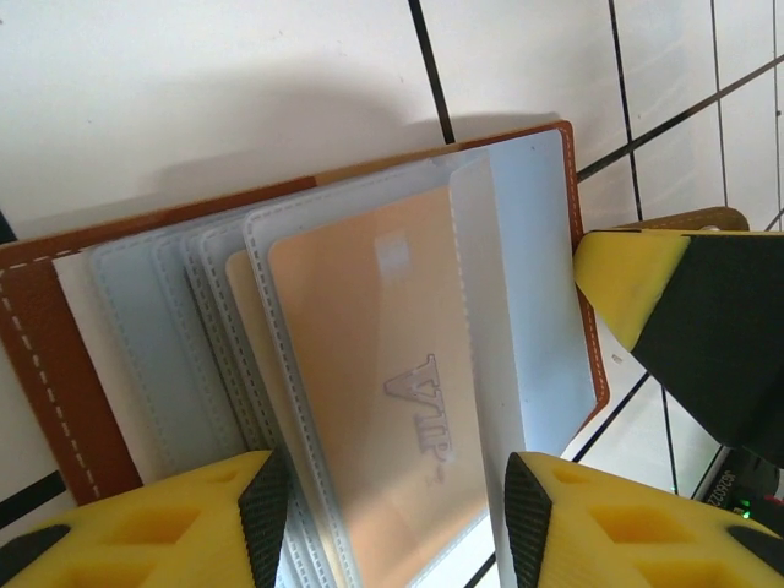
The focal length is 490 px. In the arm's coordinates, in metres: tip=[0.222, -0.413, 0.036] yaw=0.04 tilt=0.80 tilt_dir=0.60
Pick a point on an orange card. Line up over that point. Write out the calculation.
Orange card: at (369, 417)
Where the gripper would land: (383, 466)
Gap right in the picture ≈ -0.004 m
Gap up in the picture ≈ 0.011 m
Picture right, in the arm's axes = (cos(yaw), sin(yaw)) = (cos(0.04), sin(0.04)) = (0.999, 0.040)
Picture up, in the arm's axes = (-sin(yaw), cos(yaw)) = (-0.040, 0.999)
Move = gap right × picture right + gap up × picture up = -0.004 × (0.999, 0.040) + 0.011 × (-0.040, 0.999) = (-0.004, 0.011) m
Target = tip + move = (0.222, -0.413) + (-0.004, 0.011) = (0.218, -0.402) m
Distance to move = √((-0.004)² + 0.011²) = 0.012 m
Lined up already (within 0.02 m)? 0.012 < 0.02, so yes
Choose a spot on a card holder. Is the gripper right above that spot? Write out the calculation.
Card holder: at (49, 355)
Where the gripper would land: (383, 466)
Gap right in the picture ≈ -0.053 m
Gap up in the picture ≈ 0.026 m
Picture right, in the arm's axes = (cos(yaw), sin(yaw)) = (cos(0.04), sin(0.04)) = (0.999, 0.040)
Picture up, in the arm's axes = (-sin(yaw), cos(yaw)) = (-0.040, 0.999)
Move = gap right × picture right + gap up × picture up = -0.053 × (0.999, 0.040) + 0.026 × (-0.040, 0.999) = (-0.054, 0.024) m
Target = tip + move = (0.222, -0.413) + (-0.054, 0.024) = (0.168, -0.389) m
Distance to move = √((-0.054)² + 0.024²) = 0.059 m
Lined up (within 0.02 m)? 0.059 ≥ 0.02, so no
